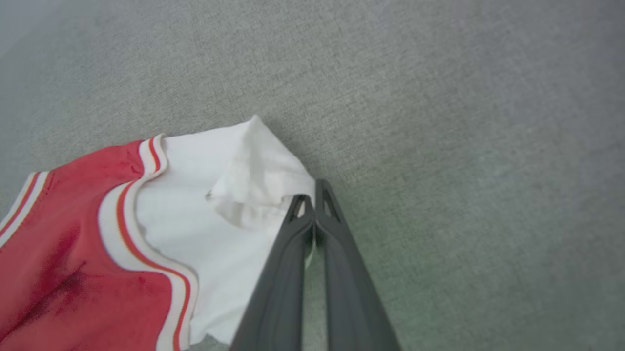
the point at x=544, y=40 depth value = 114 mm
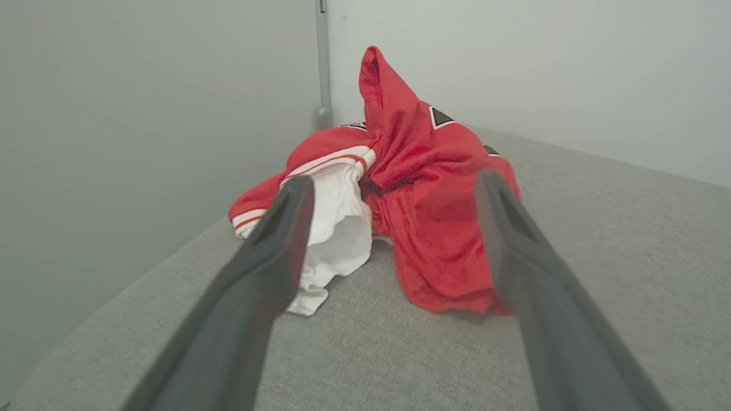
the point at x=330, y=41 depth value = 780 mm
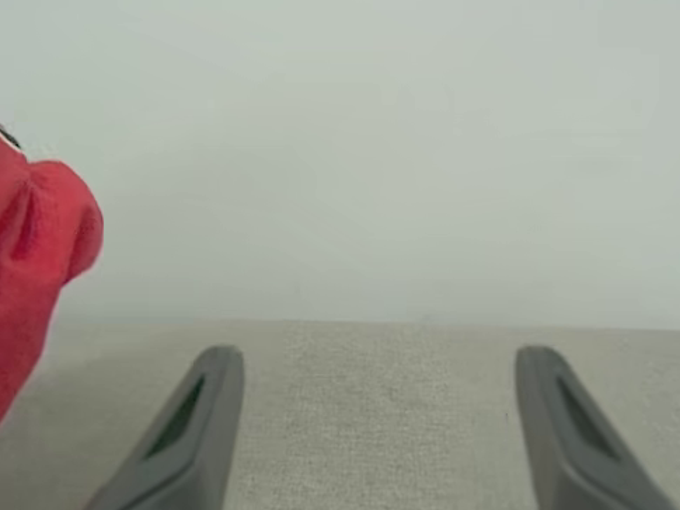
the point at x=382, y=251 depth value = 636 mm
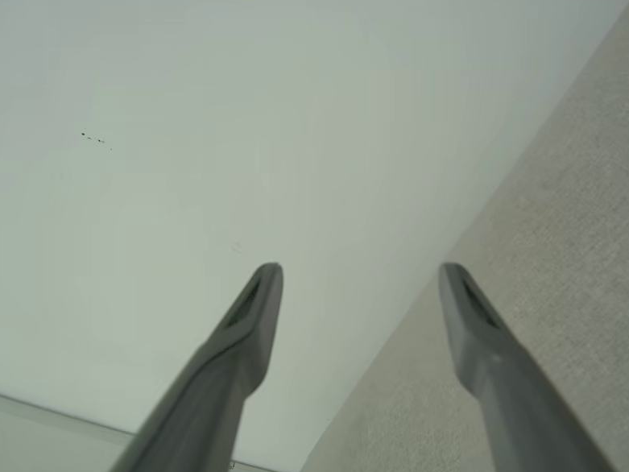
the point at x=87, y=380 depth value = 932 mm
